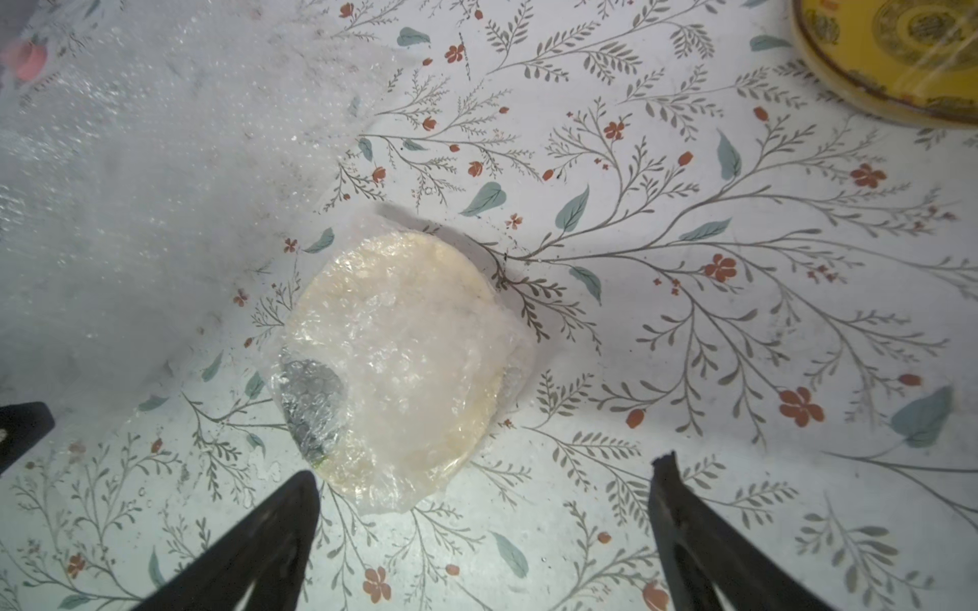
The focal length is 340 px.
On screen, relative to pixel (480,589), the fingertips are higher.
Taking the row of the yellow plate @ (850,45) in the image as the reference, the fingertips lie below it.
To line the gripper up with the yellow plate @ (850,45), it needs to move 21 centimeters right.
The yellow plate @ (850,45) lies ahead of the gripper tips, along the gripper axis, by 17 centimeters.
